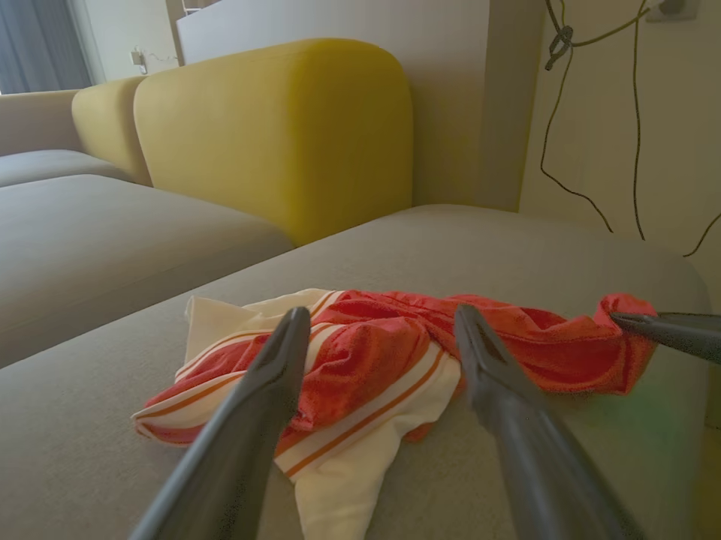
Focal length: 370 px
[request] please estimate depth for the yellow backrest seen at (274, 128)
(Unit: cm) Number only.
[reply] 70.8
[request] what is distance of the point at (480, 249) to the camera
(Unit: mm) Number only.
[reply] 483
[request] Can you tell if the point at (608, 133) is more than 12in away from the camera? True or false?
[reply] true
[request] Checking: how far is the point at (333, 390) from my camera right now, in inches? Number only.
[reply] 8.2
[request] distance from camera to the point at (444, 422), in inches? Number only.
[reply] 9.9
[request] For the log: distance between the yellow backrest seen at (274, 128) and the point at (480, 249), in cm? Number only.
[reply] 46.7
